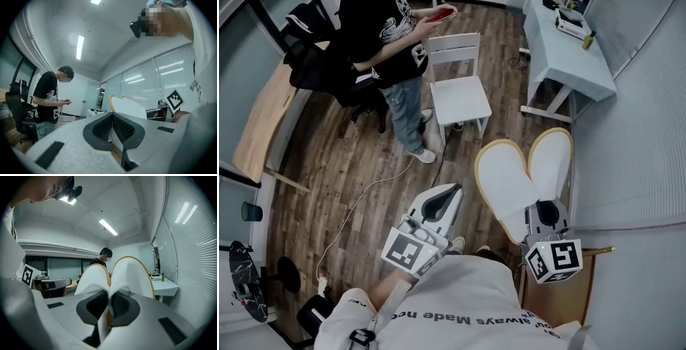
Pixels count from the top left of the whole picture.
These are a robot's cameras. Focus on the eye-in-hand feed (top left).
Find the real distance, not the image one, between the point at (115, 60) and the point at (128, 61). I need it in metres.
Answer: That's roughly 1.061 metres.
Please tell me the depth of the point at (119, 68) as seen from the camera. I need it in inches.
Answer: It's 76.6 inches away.
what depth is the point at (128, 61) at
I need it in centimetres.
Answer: The depth is 164.0 centimetres.
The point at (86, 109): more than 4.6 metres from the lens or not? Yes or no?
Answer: No.
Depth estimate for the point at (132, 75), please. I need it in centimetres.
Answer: I'd say 134.7 centimetres.
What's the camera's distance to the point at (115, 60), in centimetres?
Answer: About 250.1 centimetres from the camera.
